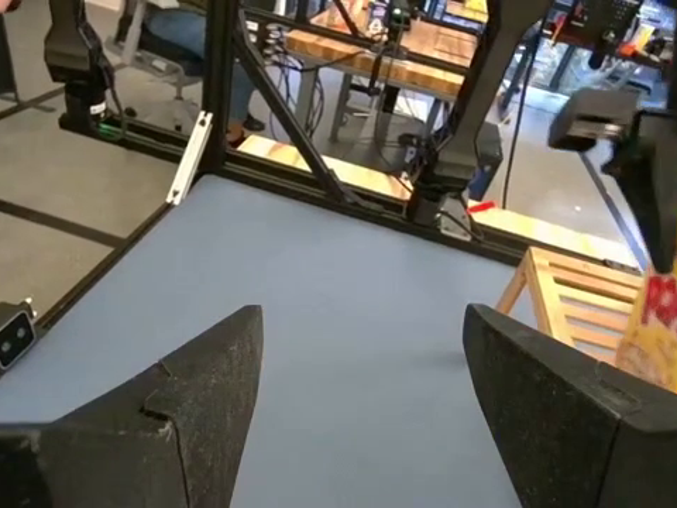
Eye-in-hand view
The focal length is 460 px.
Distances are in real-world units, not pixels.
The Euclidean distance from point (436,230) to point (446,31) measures 164.0 cm.
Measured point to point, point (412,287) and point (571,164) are 360.6 cm apart.
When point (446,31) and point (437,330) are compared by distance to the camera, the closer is point (437,330).
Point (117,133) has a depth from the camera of 79.8 cm.
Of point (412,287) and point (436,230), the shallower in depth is point (412,287).
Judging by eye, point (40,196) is 195.4 cm from the camera.
